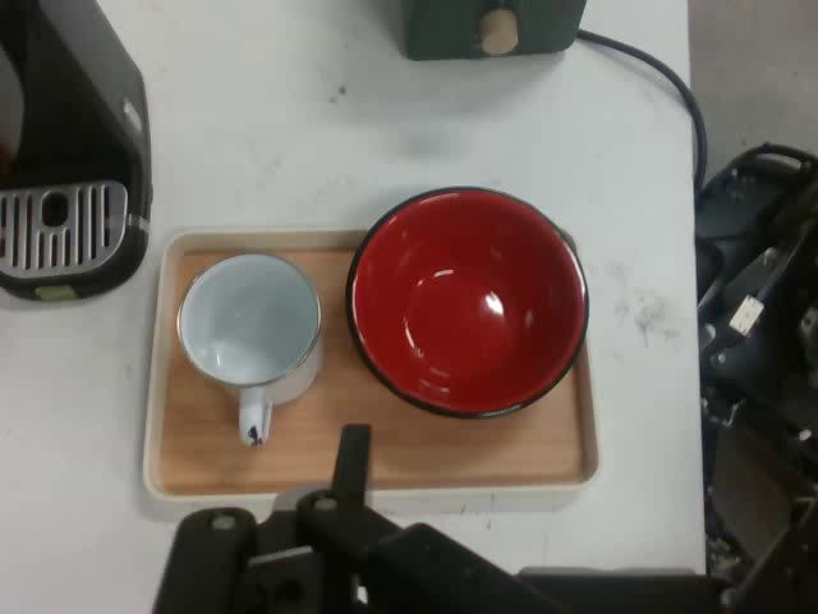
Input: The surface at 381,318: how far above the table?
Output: 3.4 centimetres
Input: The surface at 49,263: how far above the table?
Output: 2.8 centimetres
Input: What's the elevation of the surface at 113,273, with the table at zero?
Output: 1.5 centimetres
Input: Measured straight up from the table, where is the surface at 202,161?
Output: 0.0 centimetres
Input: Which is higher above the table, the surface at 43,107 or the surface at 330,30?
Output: the surface at 43,107
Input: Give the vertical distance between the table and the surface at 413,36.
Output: 3.6 centimetres
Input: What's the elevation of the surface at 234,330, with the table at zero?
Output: 5.4 centimetres
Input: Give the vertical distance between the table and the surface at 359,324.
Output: 6.1 centimetres
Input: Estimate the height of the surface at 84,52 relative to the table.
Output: 13.1 centimetres
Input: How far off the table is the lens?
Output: 54.0 centimetres
